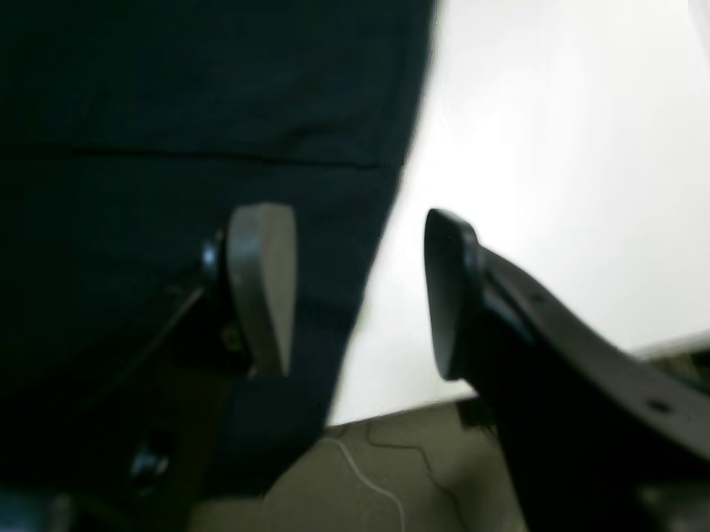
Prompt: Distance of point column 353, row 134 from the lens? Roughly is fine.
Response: 20 centimetres

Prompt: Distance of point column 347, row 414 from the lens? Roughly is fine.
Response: 18 centimetres

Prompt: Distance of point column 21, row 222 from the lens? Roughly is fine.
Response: 16 centimetres

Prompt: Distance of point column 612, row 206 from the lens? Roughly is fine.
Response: 24 centimetres

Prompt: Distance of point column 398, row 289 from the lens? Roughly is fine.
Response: 20 centimetres

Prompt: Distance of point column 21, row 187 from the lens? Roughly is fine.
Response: 16 centimetres

